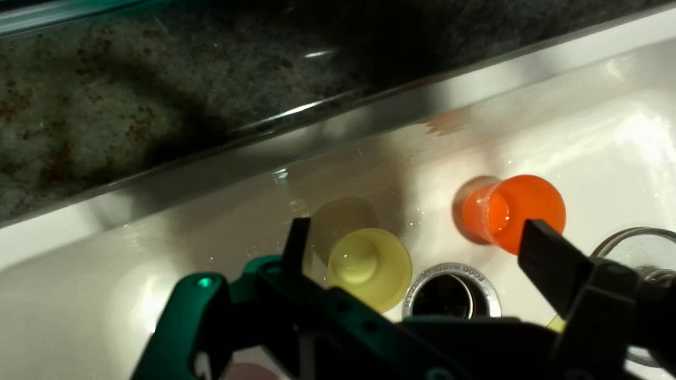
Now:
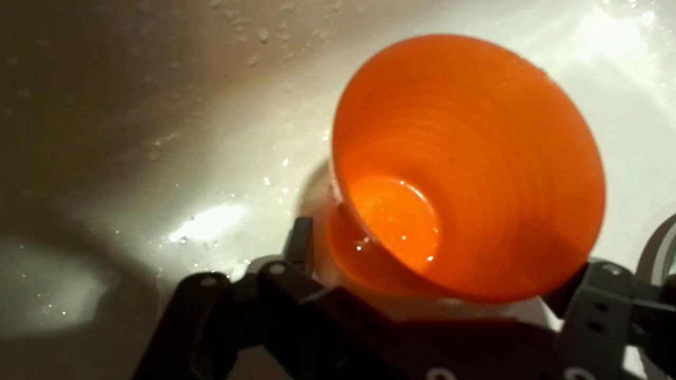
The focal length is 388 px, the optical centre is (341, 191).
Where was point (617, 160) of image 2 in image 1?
[610, 198]
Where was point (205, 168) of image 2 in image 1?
[426, 175]
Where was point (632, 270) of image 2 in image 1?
[593, 248]
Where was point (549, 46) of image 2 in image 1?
[601, 131]
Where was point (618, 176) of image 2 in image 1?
[607, 206]
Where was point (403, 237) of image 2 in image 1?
[497, 216]
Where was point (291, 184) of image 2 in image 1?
[457, 186]
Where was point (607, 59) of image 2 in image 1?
[632, 142]
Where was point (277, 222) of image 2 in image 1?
[450, 201]
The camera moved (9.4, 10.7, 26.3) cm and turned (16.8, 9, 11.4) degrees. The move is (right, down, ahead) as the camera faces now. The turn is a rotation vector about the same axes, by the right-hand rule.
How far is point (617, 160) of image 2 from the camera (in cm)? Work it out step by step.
Same point in image 1: (610, 198)
Lens distortion: small
Corrected for the turn = (610, 198) rotated by (-16.8, -9, -11.4) degrees = (541, 264)
Shift in y = 264 - 160 = 104 px
Pixels from centre = 264 - 191 = 73 px
Depth = (focal length * move down - pixels from centre * move ahead) / shift = (388 * 10.7 - 73 * 26.3) / 104 = (4151.6 - 1919.9) / 104 = 2231.7 / 104 = 21.5 cm
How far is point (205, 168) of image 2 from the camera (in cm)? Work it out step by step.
Same point in image 1: (426, 175)
Lens distortion: small
Corrected for the turn = (426, 175) rotated by (-16.8, -9, -11.4) degrees = (372, 279)
Shift in x = 372 - 205 = 167 px
Pixels from centre = 372 - 341 = 31 px
Depth = (focal length * move right - pixels from centre * move ahead) / shift = (388 * 9.4 - 31 * 26.3) / 167 = (3647.2 - 815.3) / 167 = 2831.9 / 167 = 17.0 cm
